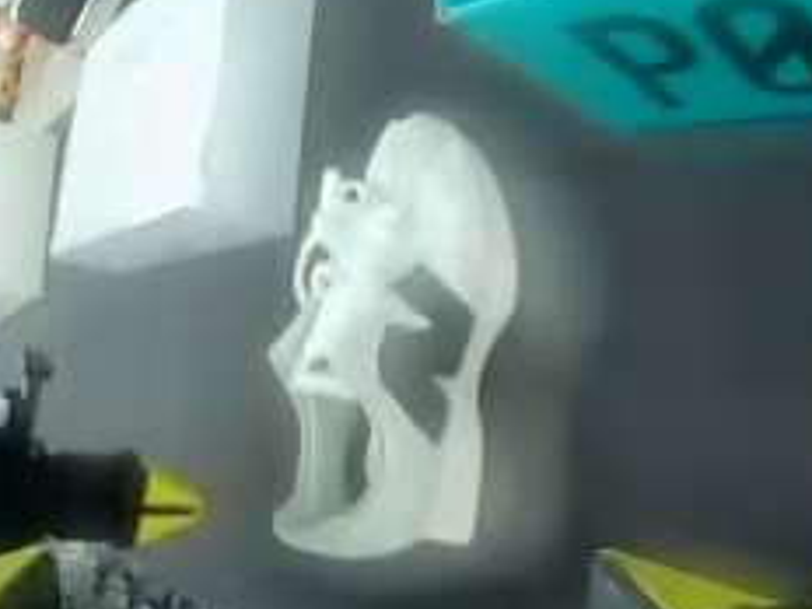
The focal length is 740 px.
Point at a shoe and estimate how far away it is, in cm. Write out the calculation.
Pixel: (407, 267)
Opposite edges: (353, 555), (428, 117)
Size in pixels = sqrt((428 - 353)^2 + (555 - 117)^2) = 444 px
Actual size: about 28.2 cm
Distance from the camera = focal length * actual size / size in pixels = 740 * 28.2 / 444 = 47.0 cm
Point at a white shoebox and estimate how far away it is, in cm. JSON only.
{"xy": [197, 78], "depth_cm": 62.9}
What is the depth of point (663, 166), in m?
0.384
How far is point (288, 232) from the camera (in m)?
0.655
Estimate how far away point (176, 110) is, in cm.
65.2
